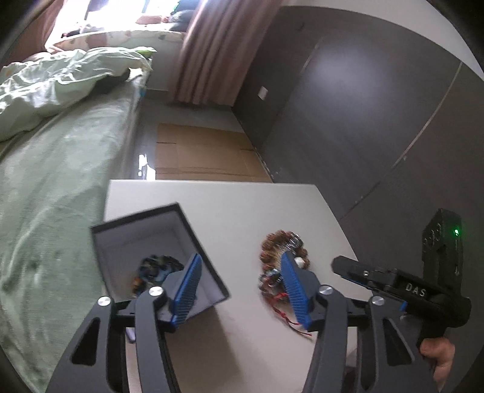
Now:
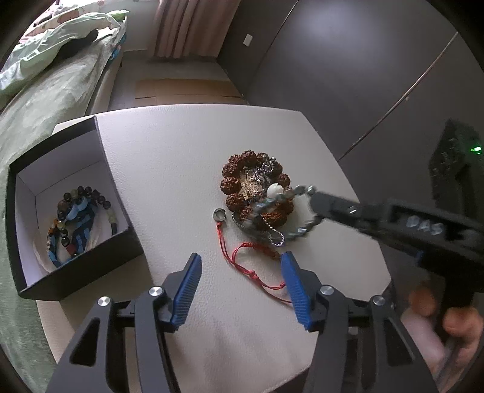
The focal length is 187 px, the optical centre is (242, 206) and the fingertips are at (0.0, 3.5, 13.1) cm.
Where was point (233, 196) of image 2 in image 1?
[269, 266]
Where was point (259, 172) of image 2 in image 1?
[288, 247]
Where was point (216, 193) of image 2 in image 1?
[258, 262]
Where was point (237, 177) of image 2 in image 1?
[273, 251]
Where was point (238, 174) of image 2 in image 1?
[273, 248]
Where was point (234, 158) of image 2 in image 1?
[271, 236]
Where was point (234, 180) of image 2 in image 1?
[271, 253]
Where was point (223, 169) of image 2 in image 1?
[262, 244]
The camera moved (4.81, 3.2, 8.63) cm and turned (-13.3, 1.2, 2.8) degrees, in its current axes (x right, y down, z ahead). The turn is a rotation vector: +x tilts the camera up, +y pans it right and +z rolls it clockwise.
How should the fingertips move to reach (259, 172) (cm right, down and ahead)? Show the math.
Same point in image 1: (288, 247)
Lens distortion: too large to triangulate
Depth: about 20.6 cm
Right of the camera: about 1.9 cm
Down from the camera: about -3.9 cm
From the fingertips = (right, down, depth) - fingertips = (1.9, -3.9, 20.6) - (0.0, 3.5, 13.1) = (1.9, -7.4, 7.5) cm
Between the fingers? no
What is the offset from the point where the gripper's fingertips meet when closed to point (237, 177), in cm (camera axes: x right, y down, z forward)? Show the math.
Same point in image 1: (273, 251)
Lens distortion: small
With the camera's turn undone = (273, 251) rotated by (13.3, -1.2, -2.8) degrees = (269, 205)
Parallax in x = 269 - 237 = 32 px
Pixels from centre = 269 - 242 = 27 px
Depth = (focal length * move right - pixels from centre * move ahead) / parallax = (187 * 4.81 - 27 * 8.63) / 32 = (899.47 - 233.01) / 32 = 666.46 / 32 = 20.8 cm
Right of the camera = (x - centre x) * depth / focal length = (237 - 242) * 20.8 / 187 = -0.6 cm
Down from the camera = (y - centre y) * depth / focal length = (177 - 206) * 20.8 / 187 = -3.2 cm
From the fingertips = (right, down, depth) - fingertips = (-0.6, -3.2, 20.8) - (0.0, 3.5, 13.1) = (-0.6, -6.7, 7.7) cm
Between the fingers? no
